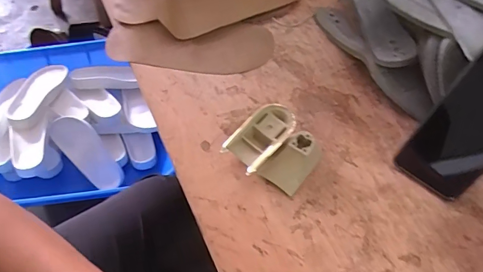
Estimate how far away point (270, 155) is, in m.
0.43
